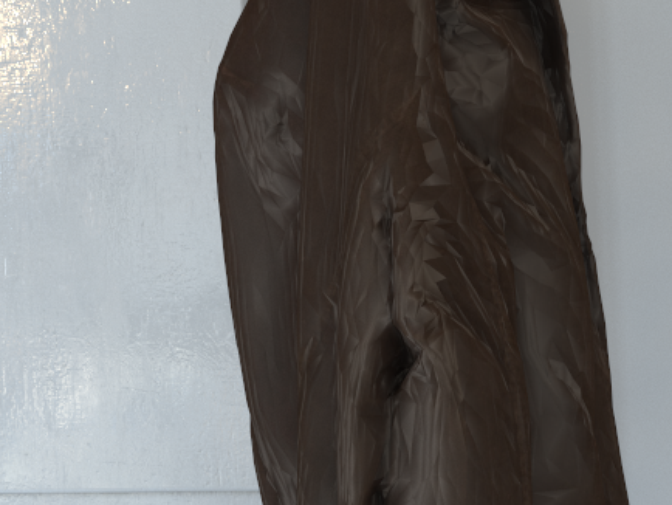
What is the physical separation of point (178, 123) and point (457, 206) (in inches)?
20.4

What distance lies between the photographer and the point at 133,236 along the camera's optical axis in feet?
3.83

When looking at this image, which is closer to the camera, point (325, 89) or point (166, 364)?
point (325, 89)

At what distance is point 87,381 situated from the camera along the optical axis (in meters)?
1.18

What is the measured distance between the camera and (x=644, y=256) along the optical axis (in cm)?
113

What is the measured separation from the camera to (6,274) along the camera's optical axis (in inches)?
47.3

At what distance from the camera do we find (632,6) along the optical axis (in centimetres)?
114

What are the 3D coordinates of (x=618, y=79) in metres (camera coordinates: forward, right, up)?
(1.14, 0.24, 0.14)

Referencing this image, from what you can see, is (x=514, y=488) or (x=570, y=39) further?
(x=570, y=39)

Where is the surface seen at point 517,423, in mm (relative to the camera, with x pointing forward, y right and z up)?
(693, 93, -87)

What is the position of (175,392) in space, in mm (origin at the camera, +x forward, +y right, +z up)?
(1158, -134, -118)

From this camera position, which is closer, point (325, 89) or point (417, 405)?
point (417, 405)

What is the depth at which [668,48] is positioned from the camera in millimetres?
1129

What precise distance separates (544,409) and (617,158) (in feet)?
1.52

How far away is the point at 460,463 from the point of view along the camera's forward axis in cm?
65

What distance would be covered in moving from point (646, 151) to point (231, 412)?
408 mm

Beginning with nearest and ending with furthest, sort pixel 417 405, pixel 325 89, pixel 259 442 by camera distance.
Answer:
pixel 417 405, pixel 325 89, pixel 259 442

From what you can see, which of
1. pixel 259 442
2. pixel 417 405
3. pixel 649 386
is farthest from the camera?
pixel 649 386

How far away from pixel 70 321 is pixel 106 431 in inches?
3.9

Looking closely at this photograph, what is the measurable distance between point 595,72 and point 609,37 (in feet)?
0.10

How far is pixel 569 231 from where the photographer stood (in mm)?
751

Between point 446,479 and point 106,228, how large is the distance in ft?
1.94

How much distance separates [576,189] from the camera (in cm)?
78
